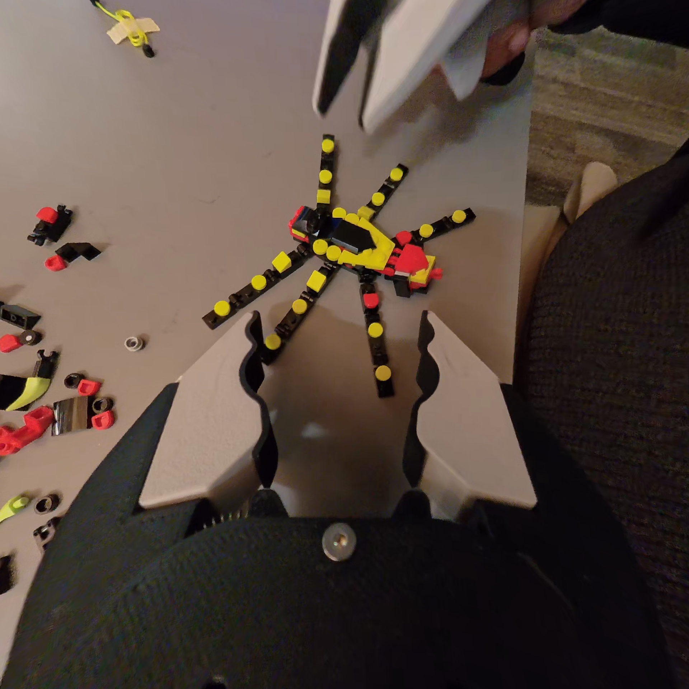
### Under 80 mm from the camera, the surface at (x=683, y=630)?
no

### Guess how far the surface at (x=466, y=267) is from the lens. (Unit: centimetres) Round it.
18 cm

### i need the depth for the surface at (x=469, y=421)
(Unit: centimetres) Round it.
8 cm

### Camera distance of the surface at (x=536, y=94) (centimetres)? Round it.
129 cm

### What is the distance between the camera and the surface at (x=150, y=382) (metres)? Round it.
0.15 m

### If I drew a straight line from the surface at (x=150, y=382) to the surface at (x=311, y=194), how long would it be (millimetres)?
147 mm

